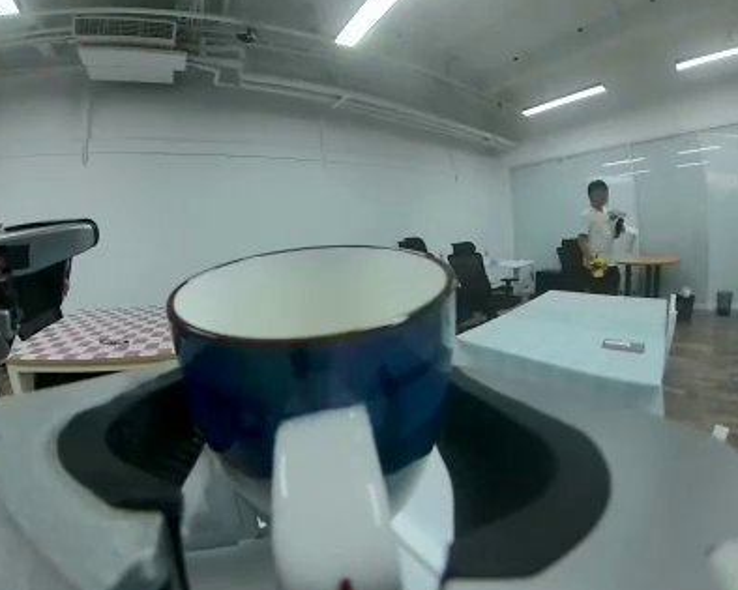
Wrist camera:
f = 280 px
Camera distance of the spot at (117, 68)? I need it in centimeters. approx. 140.4 cm
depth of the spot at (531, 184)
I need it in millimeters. approx. 4934 mm
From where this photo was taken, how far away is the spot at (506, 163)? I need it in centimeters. approx. 520.9 cm
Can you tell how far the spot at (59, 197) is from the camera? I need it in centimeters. approx. 167.4 cm
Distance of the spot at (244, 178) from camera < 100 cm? no
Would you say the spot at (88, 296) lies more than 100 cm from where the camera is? yes
